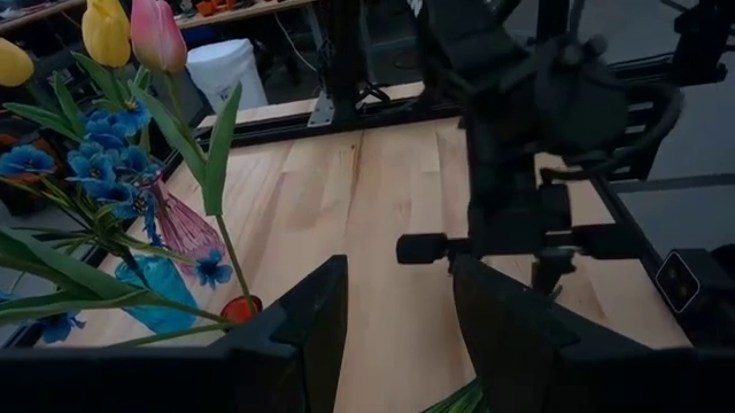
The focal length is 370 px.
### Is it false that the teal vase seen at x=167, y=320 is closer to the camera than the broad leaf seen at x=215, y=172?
yes

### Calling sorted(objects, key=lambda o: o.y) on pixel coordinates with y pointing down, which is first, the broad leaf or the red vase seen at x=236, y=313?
the broad leaf

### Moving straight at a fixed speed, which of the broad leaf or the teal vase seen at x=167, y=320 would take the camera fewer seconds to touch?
the broad leaf

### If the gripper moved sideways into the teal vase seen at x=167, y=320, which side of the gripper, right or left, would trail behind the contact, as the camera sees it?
right

